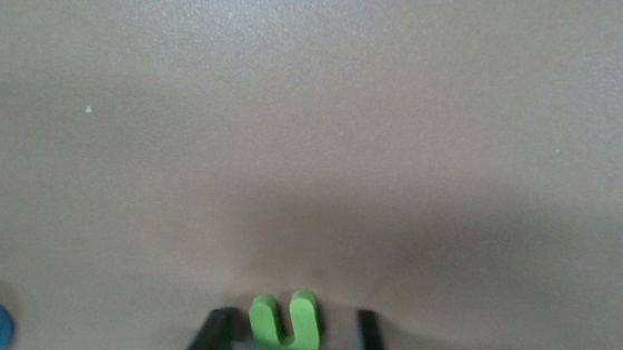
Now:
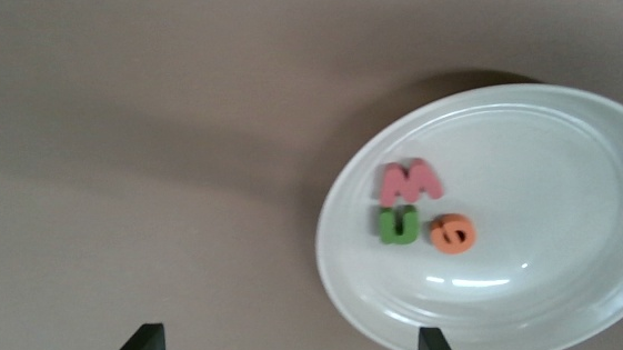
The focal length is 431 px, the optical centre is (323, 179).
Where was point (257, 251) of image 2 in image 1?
out of view
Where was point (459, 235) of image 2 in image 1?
out of view
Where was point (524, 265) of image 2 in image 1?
out of view
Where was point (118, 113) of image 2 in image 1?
[489, 239]
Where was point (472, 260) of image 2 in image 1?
out of view
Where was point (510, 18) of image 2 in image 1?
out of view
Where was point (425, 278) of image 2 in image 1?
out of view
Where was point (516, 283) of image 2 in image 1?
out of view
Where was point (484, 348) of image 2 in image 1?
out of view
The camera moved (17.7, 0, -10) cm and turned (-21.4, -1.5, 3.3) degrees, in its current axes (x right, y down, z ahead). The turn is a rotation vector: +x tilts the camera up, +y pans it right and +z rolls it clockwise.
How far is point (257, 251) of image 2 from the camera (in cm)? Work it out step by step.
Match in image 1: out of view, so can't triangulate
Depth ≈ 28.8 cm
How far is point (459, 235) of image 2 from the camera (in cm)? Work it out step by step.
Match in image 1: out of view, so can't triangulate
Depth ≈ 26.0 cm
